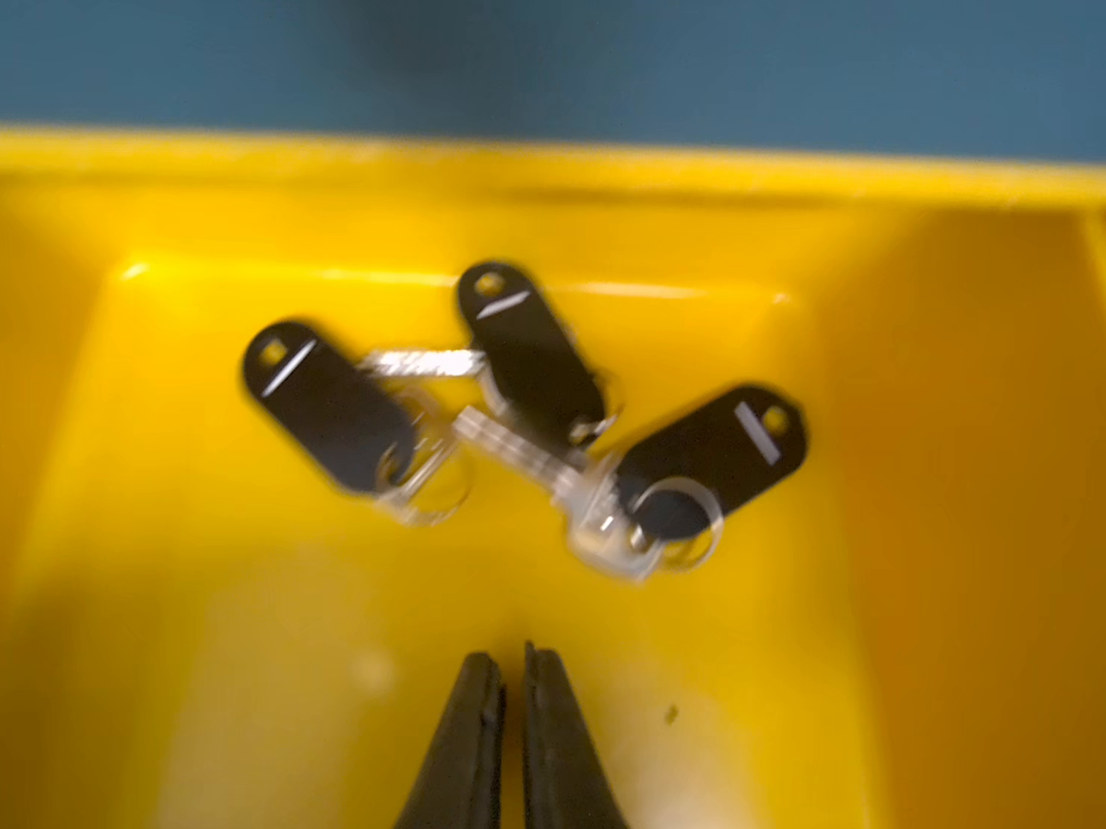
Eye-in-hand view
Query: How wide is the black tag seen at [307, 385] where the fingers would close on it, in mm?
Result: 20 millimeters.
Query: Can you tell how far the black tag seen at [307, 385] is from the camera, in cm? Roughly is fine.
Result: 12 centimeters.
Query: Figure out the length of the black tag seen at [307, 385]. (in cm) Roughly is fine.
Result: 5 centimeters.
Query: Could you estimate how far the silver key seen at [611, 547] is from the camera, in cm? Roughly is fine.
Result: 11 centimeters.
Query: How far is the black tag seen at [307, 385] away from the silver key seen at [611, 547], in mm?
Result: 77 millimeters.
